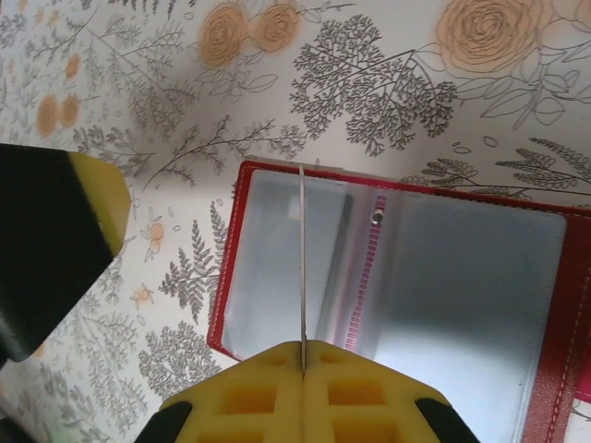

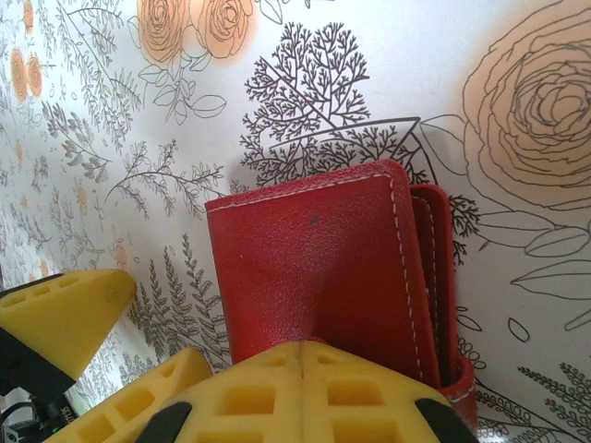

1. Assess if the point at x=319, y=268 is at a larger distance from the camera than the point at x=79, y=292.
No.
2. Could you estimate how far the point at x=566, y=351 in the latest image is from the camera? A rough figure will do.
0.07 meters.
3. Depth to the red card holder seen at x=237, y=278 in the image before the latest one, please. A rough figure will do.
0.20 meters.
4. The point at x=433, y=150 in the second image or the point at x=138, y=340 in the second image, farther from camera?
The point at x=138, y=340 in the second image.
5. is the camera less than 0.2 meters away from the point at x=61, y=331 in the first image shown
No.
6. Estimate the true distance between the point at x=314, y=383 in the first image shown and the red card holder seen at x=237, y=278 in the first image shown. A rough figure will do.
0.14 meters.
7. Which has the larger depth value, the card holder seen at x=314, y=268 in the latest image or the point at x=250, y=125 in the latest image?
The point at x=250, y=125 in the latest image.
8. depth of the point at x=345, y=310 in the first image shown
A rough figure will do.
0.16 meters.
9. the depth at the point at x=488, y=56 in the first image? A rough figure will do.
0.14 meters.
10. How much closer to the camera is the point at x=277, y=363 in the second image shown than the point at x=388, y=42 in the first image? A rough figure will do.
0.08 meters.
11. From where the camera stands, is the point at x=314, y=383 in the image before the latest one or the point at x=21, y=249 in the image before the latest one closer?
The point at x=314, y=383 in the image before the latest one.
